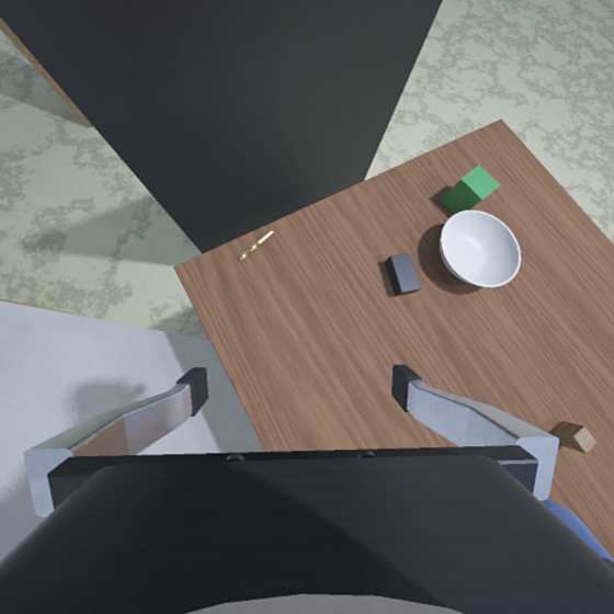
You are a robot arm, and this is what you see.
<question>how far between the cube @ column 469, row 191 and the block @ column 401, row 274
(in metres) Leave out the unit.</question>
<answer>0.205</answer>
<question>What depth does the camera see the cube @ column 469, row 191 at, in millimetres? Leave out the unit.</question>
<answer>381</answer>
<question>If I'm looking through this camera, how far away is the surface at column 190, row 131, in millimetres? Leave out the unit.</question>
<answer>465</answer>
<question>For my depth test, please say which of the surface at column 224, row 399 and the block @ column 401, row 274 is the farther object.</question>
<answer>surface at column 224, row 399</answer>
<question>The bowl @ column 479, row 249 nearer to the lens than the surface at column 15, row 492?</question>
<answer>no</answer>
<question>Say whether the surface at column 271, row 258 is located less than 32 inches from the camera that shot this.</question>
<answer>yes</answer>
